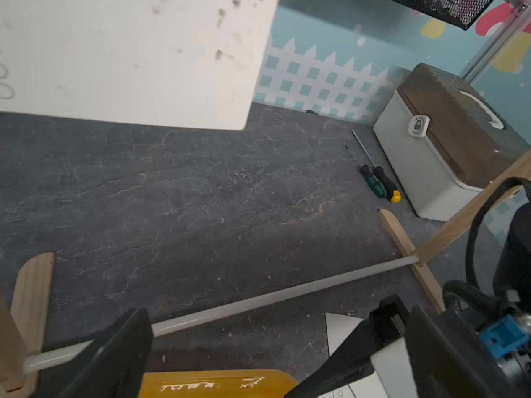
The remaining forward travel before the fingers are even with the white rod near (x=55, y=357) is 10.3 cm.
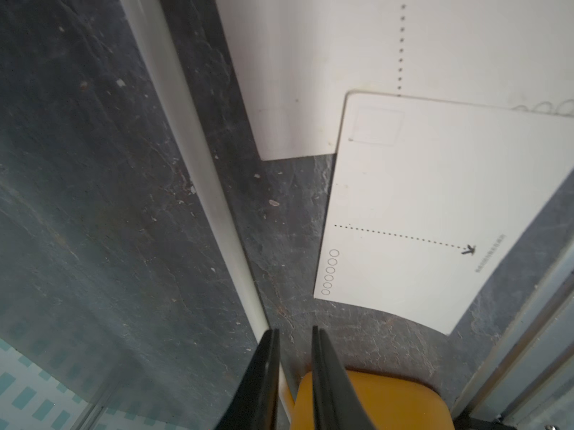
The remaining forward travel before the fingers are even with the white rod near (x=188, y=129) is 7.3 cm.
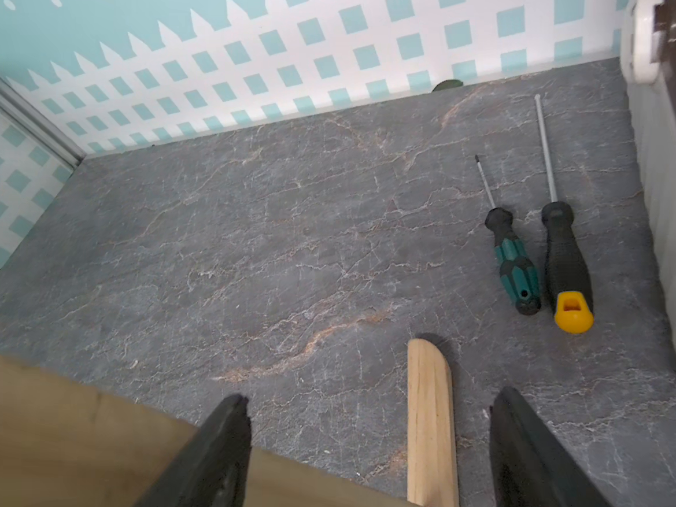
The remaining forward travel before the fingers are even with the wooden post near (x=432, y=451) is 9.5 cm.
